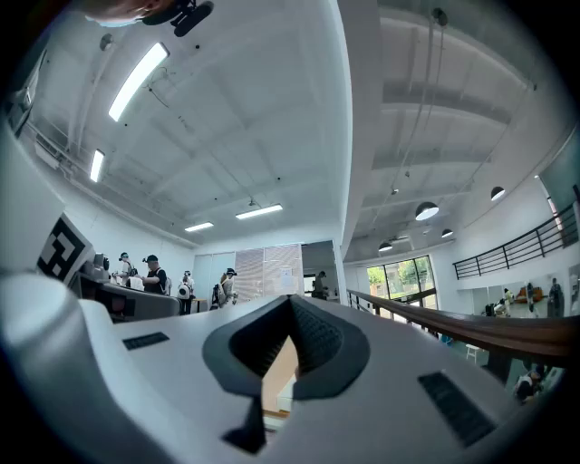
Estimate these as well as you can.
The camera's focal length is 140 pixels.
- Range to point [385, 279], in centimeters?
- 529.6 centimeters or so.
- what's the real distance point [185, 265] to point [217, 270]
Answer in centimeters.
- Somewhere around 165.0 centimeters.
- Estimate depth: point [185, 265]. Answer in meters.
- About 4.493 meters from the camera.
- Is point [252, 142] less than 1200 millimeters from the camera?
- No
